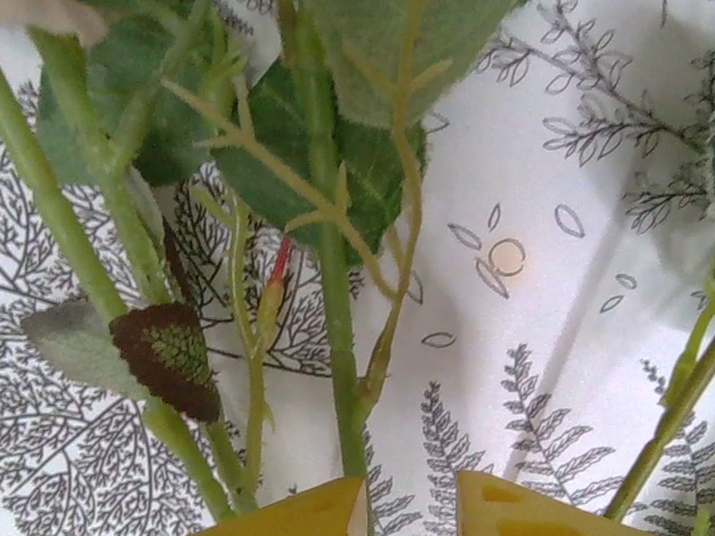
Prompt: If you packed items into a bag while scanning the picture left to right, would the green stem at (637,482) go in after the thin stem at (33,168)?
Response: yes

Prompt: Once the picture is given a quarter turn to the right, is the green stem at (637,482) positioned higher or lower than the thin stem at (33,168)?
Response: lower

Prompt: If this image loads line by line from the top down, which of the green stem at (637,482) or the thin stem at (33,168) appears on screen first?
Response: the thin stem

